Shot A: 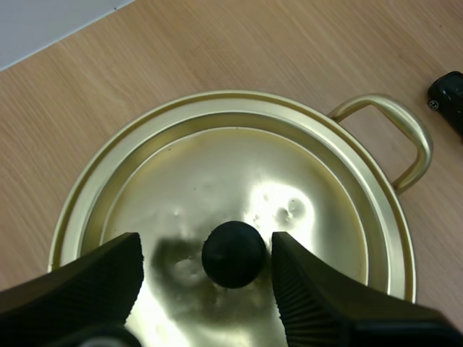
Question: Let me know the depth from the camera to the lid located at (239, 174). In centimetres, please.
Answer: 14.7

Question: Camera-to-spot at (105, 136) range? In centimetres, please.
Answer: 22.5

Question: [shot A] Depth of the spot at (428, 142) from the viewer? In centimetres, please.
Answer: 12.9

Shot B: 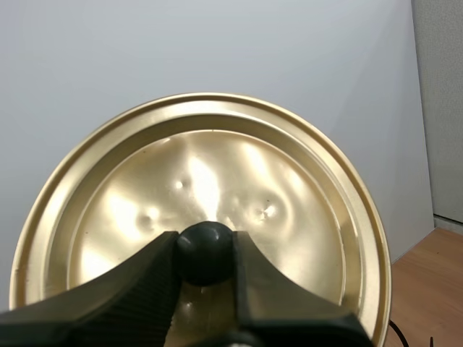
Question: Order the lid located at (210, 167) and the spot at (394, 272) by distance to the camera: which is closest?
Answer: lid located at (210, 167)

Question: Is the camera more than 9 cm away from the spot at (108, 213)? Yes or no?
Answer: Yes.

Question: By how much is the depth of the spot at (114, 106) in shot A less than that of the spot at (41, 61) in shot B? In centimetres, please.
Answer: 8.1

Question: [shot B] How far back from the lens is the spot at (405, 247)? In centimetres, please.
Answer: 74.9

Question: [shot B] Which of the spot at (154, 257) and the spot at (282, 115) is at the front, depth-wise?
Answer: spot at (154, 257)

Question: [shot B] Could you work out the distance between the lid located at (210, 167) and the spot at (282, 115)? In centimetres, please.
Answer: 4.7

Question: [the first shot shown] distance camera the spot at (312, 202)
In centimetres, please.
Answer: 14.4

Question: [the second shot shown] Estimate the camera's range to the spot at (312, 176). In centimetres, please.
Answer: 14.8

